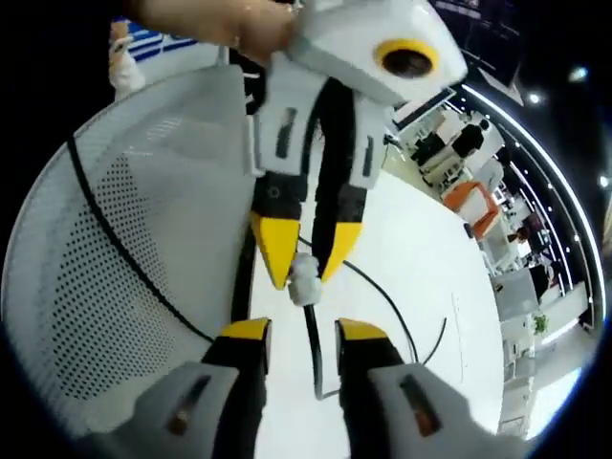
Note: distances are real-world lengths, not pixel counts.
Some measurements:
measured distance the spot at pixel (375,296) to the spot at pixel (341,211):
300 mm
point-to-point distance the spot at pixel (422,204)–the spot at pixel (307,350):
689 mm
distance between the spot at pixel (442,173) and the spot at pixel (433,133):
965 mm
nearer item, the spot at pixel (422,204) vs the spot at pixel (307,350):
the spot at pixel (307,350)
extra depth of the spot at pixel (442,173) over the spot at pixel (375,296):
2808 mm
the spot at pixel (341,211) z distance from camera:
114 mm
